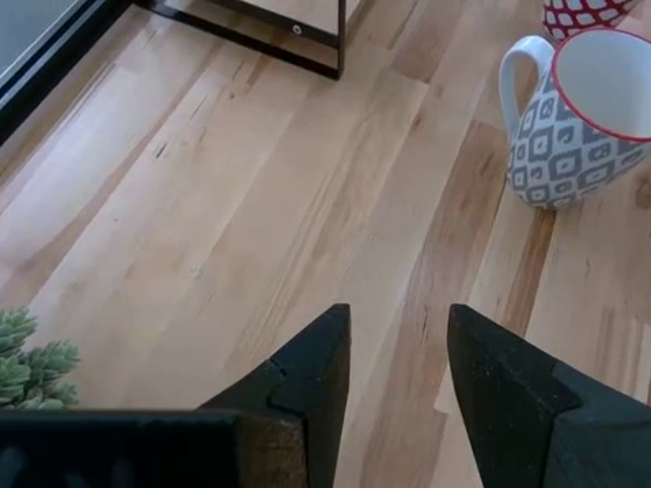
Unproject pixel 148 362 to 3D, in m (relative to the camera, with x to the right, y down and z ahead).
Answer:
(-0.110, 0.074, 0.286)

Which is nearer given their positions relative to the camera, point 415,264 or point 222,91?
point 415,264

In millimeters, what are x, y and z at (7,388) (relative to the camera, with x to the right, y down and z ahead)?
(-132, 60, 194)

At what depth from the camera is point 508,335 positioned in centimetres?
8.4

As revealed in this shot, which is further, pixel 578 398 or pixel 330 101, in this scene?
pixel 330 101

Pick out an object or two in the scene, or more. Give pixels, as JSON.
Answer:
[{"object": "grey-and-white patterned mug", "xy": [595, 116]}]

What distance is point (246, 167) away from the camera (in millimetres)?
341

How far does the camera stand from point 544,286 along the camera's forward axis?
302mm

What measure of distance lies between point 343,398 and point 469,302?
0.23m

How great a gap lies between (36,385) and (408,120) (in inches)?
11.79

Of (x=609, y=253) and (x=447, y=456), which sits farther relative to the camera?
(x=609, y=253)

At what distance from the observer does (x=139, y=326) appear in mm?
294

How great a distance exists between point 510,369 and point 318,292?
0.23 meters

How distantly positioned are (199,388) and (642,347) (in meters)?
0.30

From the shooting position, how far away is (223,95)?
368 millimetres

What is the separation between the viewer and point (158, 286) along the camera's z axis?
305mm

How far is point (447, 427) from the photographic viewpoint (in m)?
0.27

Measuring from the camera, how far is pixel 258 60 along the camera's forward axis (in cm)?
38.3
